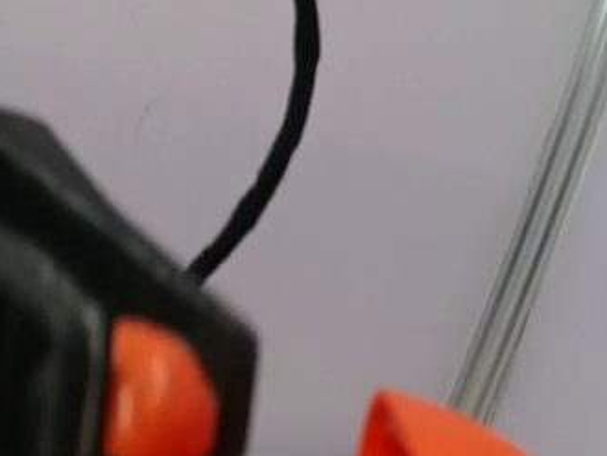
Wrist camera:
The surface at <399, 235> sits 86 centimetres from the camera.
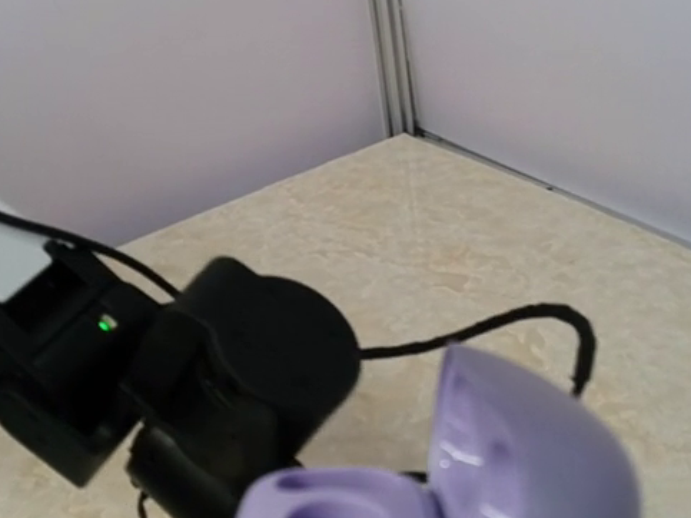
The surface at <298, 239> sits 78 centimetres from the camera.
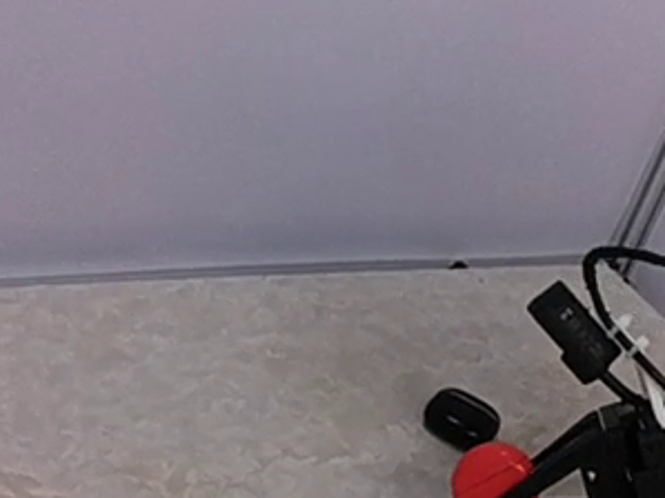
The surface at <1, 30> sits 52 centimetres from the camera.
